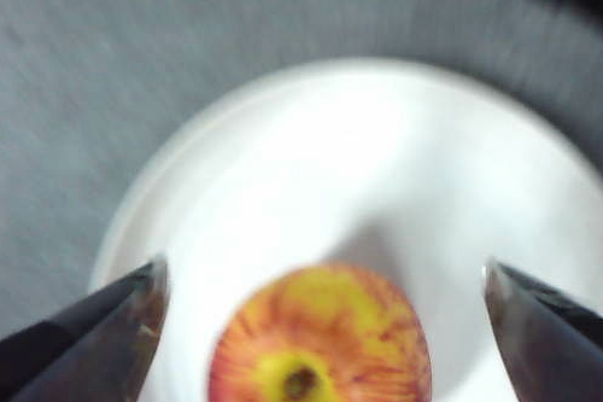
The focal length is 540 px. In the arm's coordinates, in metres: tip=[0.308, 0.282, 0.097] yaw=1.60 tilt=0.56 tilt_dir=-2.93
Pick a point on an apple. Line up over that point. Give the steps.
Apple: pixel (328, 338)
Spot straight below the gripper: (337, 271)
Error right in the image: about -0.002 m
Error up in the image: about -0.017 m
Image right, in the arm's axes = (cos(yaw), sin(yaw)) = (cos(1.60), sin(1.60)) = (-0.029, 1.000)
Image up, in the arm's axes = (-sin(yaw), cos(yaw)) = (-1.000, -0.029)
Move = error right * image right + error up * image up = -0.002 * (-0.029, 1.000) + (-0.017) * (-1.000, -0.029) = (0.017, -0.002) m
Target = tip + move = (0.308, 0.282) + (0.017, -0.002) = (0.325, 0.280) m
Length of the move = sqrt(0.017^2 + (-0.002)^2) = 0.017 m
Lined up already (within 0.02 m)? 0.017 < 0.02, so yes
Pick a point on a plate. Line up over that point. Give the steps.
Plate: pixel (398, 168)
Spot straight below the gripper: (337, 271)
Error right in the image: about 0.018 m
Error up in the image: about 0.039 m
Image right, in the arm's axes = (cos(yaw), sin(yaw)) = (cos(1.60), sin(1.60)) = (-0.029, 1.000)
Image up, in the arm's axes = (-sin(yaw), cos(yaw)) = (-1.000, -0.029)
Move = error right * image right + error up * image up = 0.018 * (-0.029, 1.000) + 0.039 * (-1.000, -0.029) = (-0.040, 0.017) m
Target = tip + move = (0.308, 0.282) + (-0.040, 0.017) = (0.268, 0.299) m
Length of the move = sqrt((-0.040)^2 + 0.017^2) = 0.043 m
Lined up already (within 0.02 m)? 0.043 >= 0.02, so no
